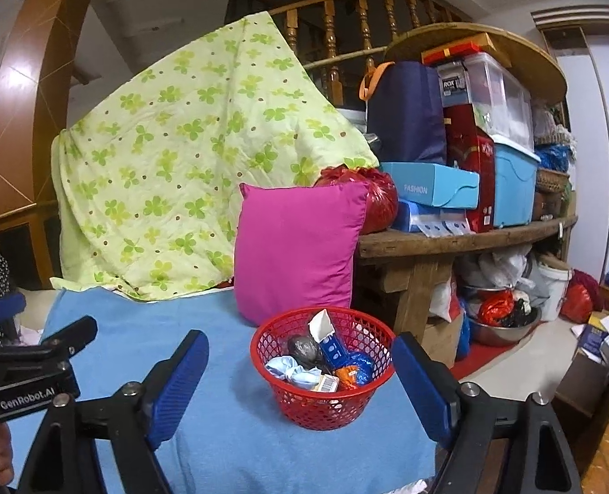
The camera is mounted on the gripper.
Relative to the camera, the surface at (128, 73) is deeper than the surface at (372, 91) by 81.5 in.
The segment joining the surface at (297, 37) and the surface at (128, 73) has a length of 129.5 in.
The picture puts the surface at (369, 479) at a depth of 11.0 in.
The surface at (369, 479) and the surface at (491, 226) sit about 33.3 in from each other.
